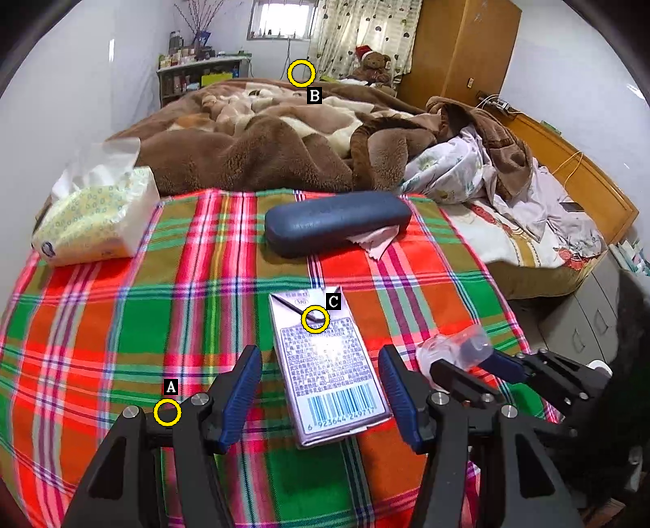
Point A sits 6.4 centimeters from the camera.
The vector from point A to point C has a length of 7.2 centimeters.
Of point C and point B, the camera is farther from point B.
